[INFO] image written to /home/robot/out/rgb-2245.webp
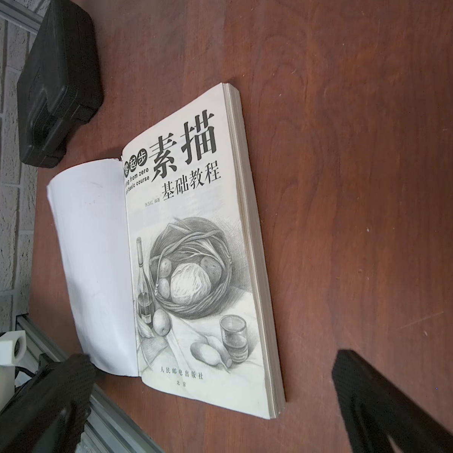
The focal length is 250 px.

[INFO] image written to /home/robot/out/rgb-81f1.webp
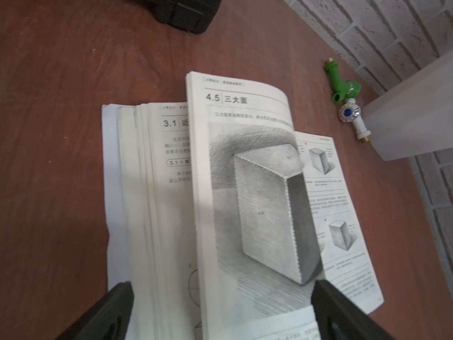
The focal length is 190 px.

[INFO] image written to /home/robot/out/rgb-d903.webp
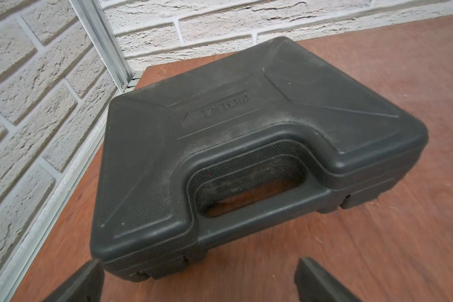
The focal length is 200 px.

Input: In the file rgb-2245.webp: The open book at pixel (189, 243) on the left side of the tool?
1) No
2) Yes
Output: 2
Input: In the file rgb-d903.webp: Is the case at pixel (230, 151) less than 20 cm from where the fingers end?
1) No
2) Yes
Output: 2
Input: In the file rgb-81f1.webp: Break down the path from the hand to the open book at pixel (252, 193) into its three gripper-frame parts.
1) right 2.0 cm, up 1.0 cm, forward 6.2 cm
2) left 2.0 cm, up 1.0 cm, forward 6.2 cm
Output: 1
